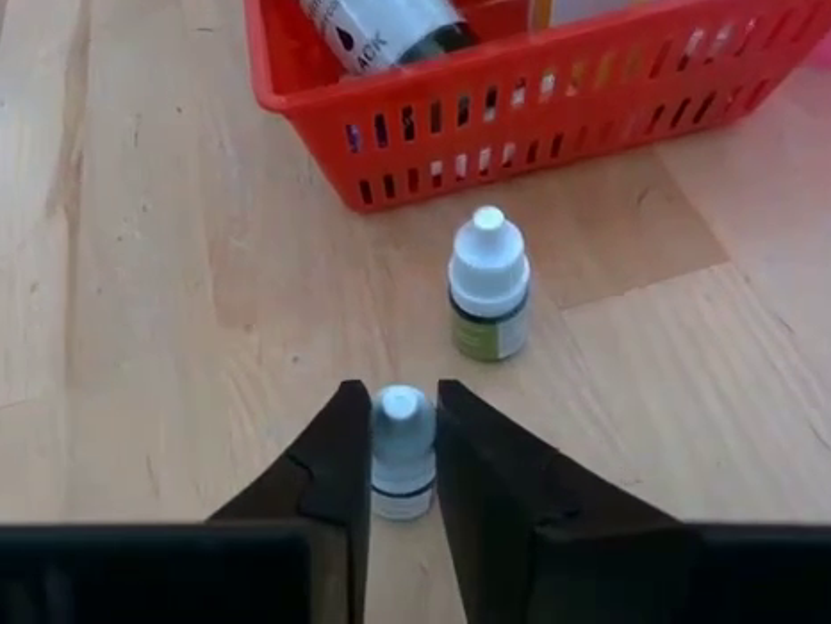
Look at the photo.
Prompt: please estimate depth for the small white-capped bottle seen at (x=491, y=273)
Report lengths in centimetres.
Response: 12.4 cm

Prompt: the small white-capped bottle seen at (x=491, y=273), width
Report lengths in centimetres.
Response: 1.8 cm

